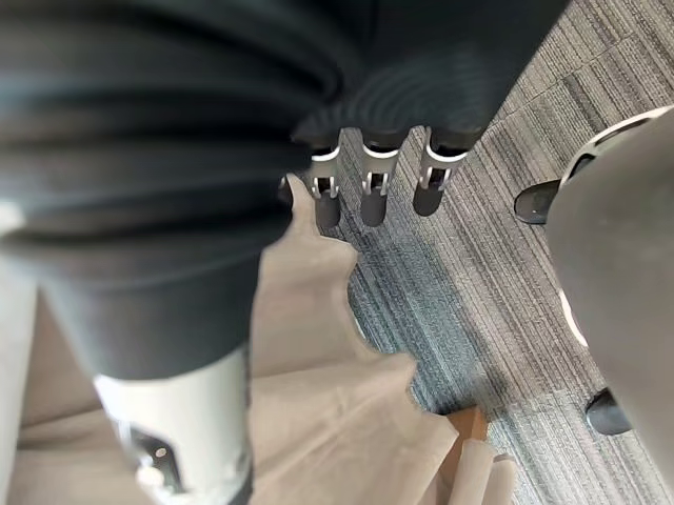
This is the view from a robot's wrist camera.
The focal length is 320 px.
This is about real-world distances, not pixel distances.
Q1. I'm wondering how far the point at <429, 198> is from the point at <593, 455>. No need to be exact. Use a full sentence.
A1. The point at <593, 455> and the point at <429, 198> are 0.63 m apart.

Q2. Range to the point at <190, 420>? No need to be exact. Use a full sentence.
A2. The point at <190, 420> appears at a camera distance of 0.07 m.

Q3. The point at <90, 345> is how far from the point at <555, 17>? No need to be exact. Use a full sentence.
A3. The point at <555, 17> and the point at <90, 345> sit about 0.11 m from each other.

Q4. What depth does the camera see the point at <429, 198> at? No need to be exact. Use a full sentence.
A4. Seen from the camera, the point at <429, 198> lies at a depth of 0.17 m.

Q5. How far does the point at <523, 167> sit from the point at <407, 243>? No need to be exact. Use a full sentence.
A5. The point at <523, 167> lies at a distance from the point at <407, 243> of about 0.22 m.

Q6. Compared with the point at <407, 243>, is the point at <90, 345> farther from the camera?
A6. nope

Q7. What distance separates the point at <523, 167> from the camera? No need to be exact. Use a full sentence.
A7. The distance between the camera and the point at <523, 167> comes out to 0.52 m.

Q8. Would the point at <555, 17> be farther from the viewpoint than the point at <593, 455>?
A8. nope

